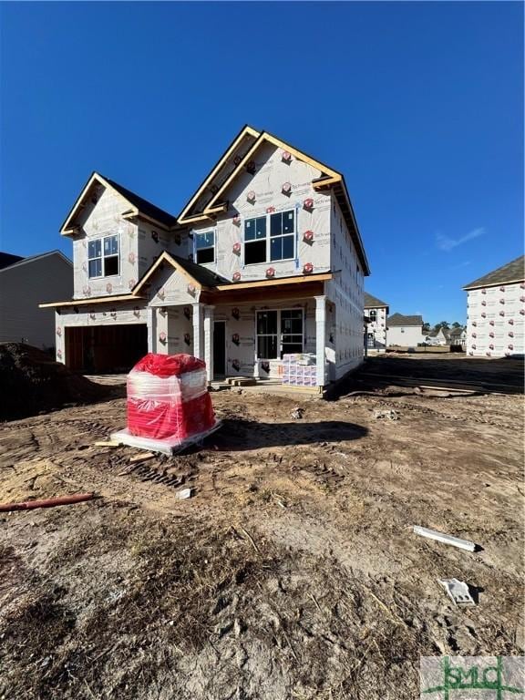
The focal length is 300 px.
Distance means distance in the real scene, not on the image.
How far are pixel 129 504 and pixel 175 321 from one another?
10.6m

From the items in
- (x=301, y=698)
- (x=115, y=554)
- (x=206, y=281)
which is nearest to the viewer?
(x=301, y=698)

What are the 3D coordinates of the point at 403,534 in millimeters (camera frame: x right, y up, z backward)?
(1448, -1898, -3100)

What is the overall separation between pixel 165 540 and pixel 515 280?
1461 inches

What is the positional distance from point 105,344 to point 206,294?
9.33m

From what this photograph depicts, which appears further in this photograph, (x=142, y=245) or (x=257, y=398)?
(x=142, y=245)

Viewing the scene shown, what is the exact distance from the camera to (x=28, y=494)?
12.7 feet

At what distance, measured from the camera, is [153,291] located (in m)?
12.0

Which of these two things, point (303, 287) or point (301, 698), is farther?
point (303, 287)

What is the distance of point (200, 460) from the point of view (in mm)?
4918

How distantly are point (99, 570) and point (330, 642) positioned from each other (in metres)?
1.95

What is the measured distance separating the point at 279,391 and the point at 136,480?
21.0 feet

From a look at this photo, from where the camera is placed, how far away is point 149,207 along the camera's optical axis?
15367 mm

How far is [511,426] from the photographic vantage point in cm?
708

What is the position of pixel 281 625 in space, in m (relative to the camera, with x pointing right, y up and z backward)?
(0.13, -1.93, -2.11)

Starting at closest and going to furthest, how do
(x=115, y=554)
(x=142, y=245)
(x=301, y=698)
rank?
(x=301, y=698)
(x=115, y=554)
(x=142, y=245)

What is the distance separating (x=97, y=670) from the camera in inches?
70.9

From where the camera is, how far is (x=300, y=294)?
10406 mm

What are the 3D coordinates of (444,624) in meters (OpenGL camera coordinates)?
(1.29, -1.94, -2.13)

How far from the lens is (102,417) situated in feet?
25.3

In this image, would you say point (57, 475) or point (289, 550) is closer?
point (289, 550)

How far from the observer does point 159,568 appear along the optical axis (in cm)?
259

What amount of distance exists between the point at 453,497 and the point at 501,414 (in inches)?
234
